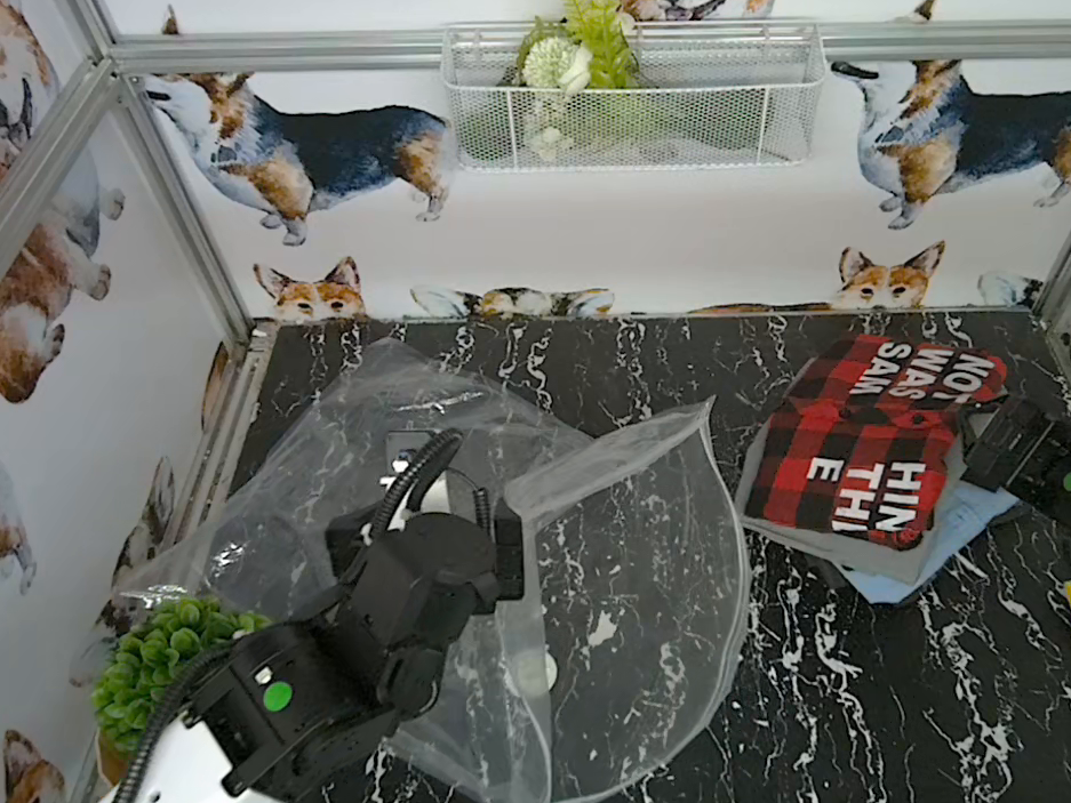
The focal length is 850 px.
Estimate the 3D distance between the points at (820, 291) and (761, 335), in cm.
11.8
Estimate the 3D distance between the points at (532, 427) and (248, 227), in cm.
46.7
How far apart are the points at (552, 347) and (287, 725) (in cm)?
81.4
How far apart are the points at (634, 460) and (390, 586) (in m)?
0.342
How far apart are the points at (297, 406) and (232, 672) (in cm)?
72.7
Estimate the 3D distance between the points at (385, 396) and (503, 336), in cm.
18.8
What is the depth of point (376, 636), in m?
0.481
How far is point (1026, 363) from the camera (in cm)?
119.6
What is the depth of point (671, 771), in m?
0.844
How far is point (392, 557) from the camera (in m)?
0.475
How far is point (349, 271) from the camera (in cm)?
120.9
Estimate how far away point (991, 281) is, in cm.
125.8
